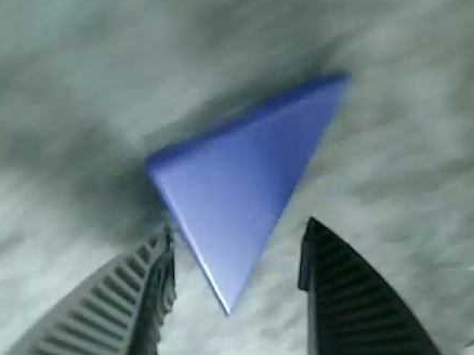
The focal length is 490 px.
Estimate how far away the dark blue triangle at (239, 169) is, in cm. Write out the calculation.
True size ≈ 2.9 cm
Opposite edges: (185, 142), (289, 195)
Apparent size = √((289 − 185)² + (195 − 142)²) = 117 px
Depth = focal length × true size / apparent size = 490 × 2.9 / 117 = 12.1 cm
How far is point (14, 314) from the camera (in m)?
0.150
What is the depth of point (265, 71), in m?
0.112
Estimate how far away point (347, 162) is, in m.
0.137
